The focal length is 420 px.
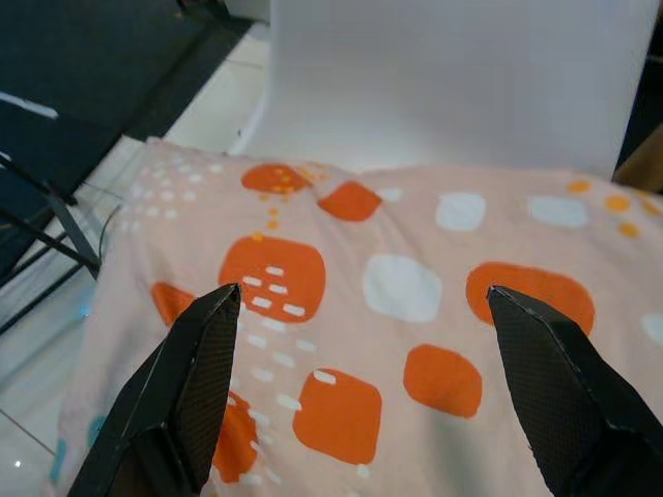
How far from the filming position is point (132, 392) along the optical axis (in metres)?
0.07

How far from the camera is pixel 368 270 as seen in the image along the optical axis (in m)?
0.32

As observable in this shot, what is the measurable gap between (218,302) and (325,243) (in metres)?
0.25

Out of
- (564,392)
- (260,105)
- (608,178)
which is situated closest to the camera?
(564,392)

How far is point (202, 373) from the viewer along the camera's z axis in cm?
8.1

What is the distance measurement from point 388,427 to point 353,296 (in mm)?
91

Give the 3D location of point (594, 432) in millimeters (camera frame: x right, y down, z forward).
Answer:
(44, 31, 70)

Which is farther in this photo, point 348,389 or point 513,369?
point 348,389

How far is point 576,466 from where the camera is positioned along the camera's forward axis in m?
0.07

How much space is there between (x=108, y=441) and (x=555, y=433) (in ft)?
0.26

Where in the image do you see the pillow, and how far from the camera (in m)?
(352, 341), 0.286 m

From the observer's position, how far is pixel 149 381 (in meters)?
0.07

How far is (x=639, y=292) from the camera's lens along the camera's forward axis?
26.8cm

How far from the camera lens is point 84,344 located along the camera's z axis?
1.108 ft

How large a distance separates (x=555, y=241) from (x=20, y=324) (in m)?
1.16

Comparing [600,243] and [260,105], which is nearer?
[600,243]

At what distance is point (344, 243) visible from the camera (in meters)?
0.34

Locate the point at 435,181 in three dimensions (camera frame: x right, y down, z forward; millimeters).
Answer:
(92, -56, 371)
